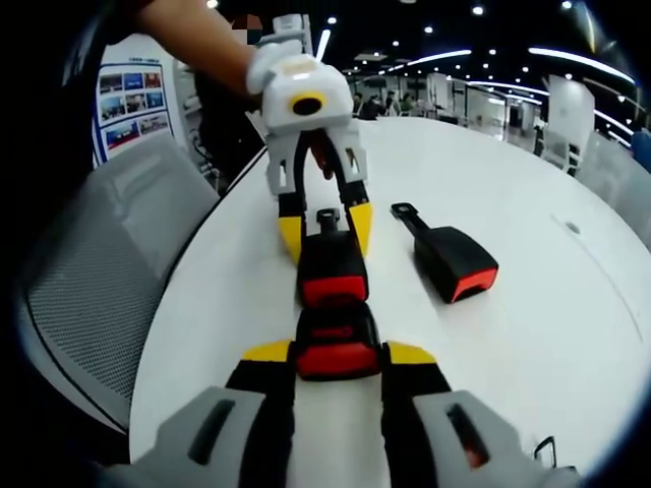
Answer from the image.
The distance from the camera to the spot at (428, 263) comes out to 16.4 centimeters.
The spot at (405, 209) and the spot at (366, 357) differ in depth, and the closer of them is the spot at (366, 357).
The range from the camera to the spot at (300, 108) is 13.7 centimeters.
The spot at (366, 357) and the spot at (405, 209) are 19.2 centimeters apart.
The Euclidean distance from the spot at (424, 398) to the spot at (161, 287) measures 31.0 centimeters.
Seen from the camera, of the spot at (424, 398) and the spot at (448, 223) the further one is the spot at (448, 223).
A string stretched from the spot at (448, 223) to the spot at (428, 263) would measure 9.5 centimeters.
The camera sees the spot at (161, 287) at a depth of 21.8 centimeters.
